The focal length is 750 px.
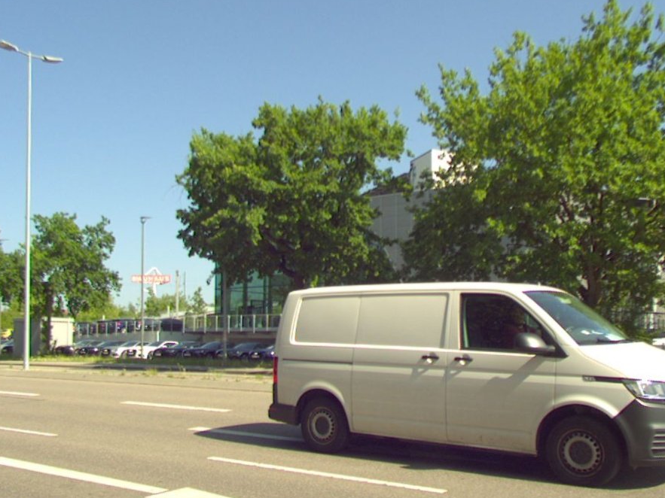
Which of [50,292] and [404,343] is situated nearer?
[404,343]

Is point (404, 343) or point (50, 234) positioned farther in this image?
point (50, 234)

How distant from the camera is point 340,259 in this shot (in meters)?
31.2

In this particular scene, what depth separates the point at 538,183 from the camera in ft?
83.3

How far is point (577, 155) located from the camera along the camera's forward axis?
873 inches

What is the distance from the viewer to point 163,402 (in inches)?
602

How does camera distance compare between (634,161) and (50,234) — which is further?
(50,234)

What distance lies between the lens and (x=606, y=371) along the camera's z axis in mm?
7208

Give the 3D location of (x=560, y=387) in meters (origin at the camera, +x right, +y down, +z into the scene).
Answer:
(2.10, 1.25, 6.97)

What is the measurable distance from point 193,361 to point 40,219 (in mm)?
14936

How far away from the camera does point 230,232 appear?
29.9 meters

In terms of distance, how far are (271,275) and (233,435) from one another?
75.9ft

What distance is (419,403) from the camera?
7779 millimetres

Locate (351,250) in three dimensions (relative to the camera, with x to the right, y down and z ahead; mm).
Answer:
(824, 70, 33097)

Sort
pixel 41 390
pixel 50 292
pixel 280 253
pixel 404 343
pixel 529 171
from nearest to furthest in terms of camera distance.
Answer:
pixel 404 343
pixel 41 390
pixel 529 171
pixel 280 253
pixel 50 292

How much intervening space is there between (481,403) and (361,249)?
22.7m

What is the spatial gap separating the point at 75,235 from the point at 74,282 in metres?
3.68

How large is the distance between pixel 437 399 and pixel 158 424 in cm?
566

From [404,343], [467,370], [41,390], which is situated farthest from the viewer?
[41,390]

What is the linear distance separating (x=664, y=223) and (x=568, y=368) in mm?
17988

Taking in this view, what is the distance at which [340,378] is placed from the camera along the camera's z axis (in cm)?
843

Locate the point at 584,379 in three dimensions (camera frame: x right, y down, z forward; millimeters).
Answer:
(2334, 1181, 7011)

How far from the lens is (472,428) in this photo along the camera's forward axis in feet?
24.4
